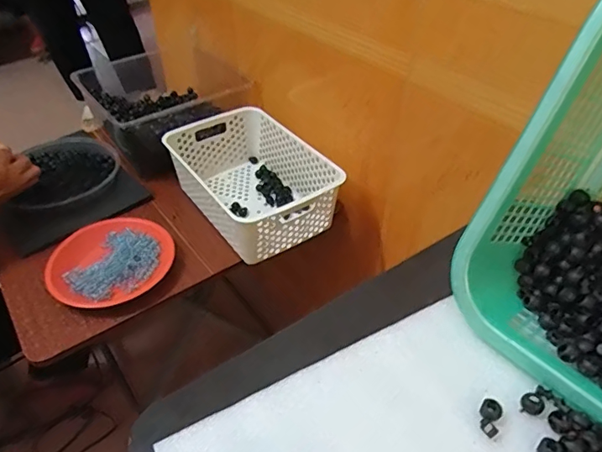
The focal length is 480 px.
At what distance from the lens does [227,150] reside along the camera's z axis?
38.85 inches

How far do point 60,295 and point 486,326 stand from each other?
0.619 meters

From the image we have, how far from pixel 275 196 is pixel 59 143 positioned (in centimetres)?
50.5

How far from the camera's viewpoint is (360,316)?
16.83 inches

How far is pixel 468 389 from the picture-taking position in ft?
1.247

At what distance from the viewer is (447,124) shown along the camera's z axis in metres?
0.775

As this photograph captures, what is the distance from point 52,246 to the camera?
2.676 feet

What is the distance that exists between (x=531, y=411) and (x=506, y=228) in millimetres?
146

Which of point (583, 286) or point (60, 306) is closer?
point (583, 286)

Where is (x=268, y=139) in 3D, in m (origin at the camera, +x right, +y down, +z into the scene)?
(-0.067, -0.175, 0.969)

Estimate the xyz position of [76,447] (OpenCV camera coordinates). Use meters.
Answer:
(-0.522, 0.514, 1.089)

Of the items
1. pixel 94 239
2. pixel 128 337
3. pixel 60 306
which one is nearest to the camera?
pixel 60 306

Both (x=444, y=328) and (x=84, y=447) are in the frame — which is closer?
(x=444, y=328)

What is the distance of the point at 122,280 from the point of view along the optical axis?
2.457 ft

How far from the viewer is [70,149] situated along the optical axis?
3.298 feet

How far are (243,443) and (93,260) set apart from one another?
542 millimetres

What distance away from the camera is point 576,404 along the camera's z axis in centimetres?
36.9

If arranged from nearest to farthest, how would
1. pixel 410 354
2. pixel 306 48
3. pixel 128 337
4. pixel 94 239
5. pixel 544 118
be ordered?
pixel 544 118 < pixel 410 354 < pixel 94 239 < pixel 306 48 < pixel 128 337

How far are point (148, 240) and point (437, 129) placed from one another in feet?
1.682

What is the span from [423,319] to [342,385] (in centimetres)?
10.2

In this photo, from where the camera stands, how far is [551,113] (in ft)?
1.191

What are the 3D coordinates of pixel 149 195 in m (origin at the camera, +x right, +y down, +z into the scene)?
(-0.298, -0.061, 0.929)

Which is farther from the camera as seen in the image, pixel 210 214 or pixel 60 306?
pixel 210 214
